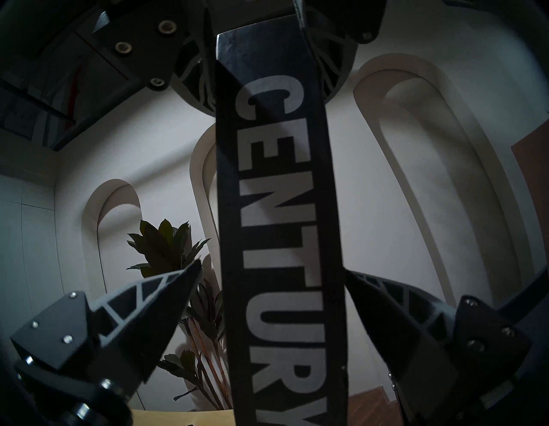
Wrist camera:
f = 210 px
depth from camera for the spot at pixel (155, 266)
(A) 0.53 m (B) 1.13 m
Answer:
B
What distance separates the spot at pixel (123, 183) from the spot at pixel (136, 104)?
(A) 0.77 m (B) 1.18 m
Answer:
A
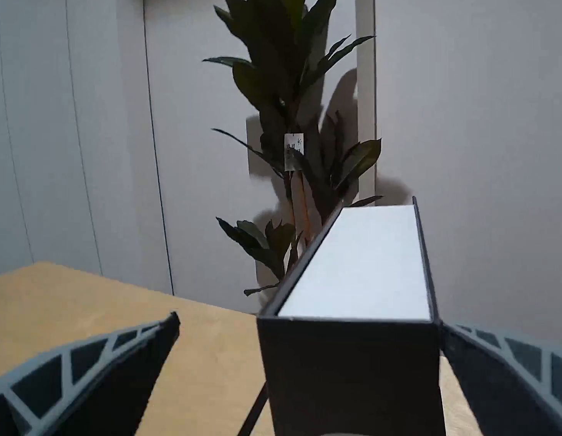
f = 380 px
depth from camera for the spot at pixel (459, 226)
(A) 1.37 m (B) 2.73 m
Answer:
A
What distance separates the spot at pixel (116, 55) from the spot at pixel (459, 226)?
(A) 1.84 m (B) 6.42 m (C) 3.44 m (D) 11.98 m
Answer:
A
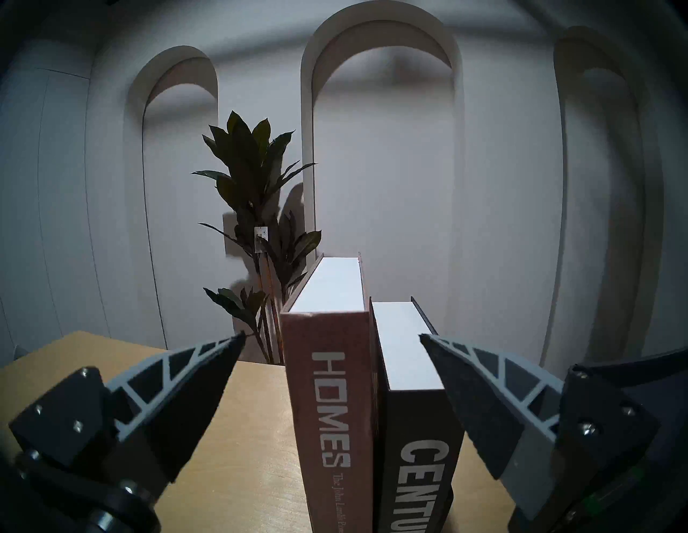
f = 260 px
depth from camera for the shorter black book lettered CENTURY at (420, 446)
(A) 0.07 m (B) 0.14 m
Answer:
B
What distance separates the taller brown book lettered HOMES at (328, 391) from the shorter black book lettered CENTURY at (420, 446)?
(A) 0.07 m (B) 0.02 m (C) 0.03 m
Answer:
A
